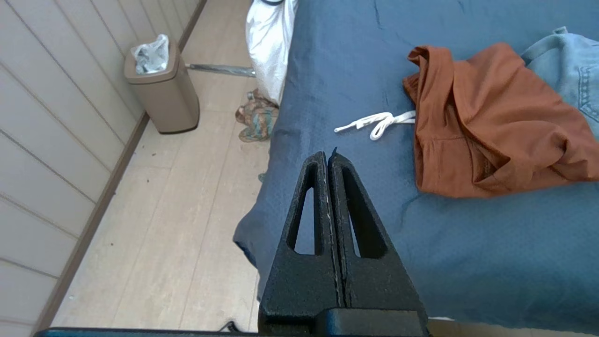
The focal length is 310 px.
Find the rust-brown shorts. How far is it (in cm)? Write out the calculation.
Pixel: (496, 122)
Edges: (415, 126), (572, 107)
Size in pixels = √((572 - 415)² + (126 - 107)²) = 158 px
Physical size ≈ 24.8 cm
Distance = focal length × physical size / size in pixels = 310 × 24.8 / 158 = 48.7 cm
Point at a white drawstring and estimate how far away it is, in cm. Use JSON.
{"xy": [385, 119], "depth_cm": 51.7}
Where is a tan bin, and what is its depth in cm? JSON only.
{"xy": [164, 89], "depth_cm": 111.2}
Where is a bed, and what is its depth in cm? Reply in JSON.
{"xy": [468, 262], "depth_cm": 44.5}
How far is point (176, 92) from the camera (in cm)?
114.8
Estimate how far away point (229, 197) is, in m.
1.138
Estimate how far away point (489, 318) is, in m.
0.503
